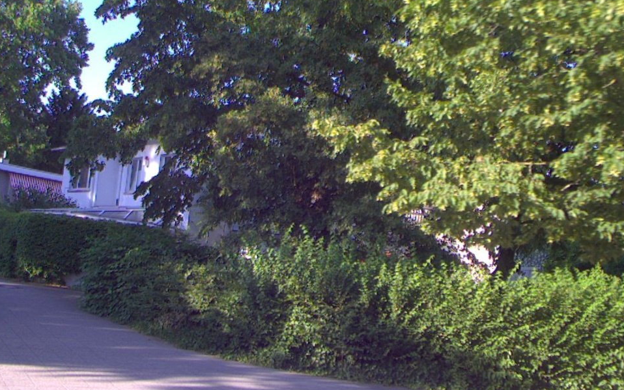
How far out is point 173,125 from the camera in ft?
41.7

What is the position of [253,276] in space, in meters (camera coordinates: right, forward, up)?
(-0.99, 10.83, -1.34)

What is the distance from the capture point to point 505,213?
17.0 ft

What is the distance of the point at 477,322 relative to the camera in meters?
10.2

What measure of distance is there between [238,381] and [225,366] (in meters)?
1.15

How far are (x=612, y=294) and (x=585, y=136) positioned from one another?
23.8 ft

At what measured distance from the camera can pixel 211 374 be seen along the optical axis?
8.58 metres

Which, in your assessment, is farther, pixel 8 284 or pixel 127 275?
pixel 8 284

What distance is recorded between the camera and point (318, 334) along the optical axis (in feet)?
32.5

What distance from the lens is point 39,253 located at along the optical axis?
20.7 m

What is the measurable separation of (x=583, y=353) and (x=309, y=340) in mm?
4292

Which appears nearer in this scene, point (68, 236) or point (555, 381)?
point (555, 381)

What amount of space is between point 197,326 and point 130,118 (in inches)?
196

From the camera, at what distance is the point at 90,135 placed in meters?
15.0

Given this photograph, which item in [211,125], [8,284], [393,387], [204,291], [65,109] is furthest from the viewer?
[65,109]

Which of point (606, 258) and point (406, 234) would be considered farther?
point (406, 234)

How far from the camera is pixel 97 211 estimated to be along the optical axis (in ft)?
79.0

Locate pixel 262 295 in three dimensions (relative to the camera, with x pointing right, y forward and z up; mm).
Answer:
(-787, 10165, -1548)

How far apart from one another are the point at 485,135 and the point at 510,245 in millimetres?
1236

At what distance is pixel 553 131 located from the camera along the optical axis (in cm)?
438

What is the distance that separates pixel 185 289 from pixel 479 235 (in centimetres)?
662

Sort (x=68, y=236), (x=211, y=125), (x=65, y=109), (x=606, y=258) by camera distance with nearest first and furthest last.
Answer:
1. (x=606, y=258)
2. (x=211, y=125)
3. (x=68, y=236)
4. (x=65, y=109)

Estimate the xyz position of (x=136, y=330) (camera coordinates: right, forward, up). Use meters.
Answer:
(-3.50, 12.35, -2.58)
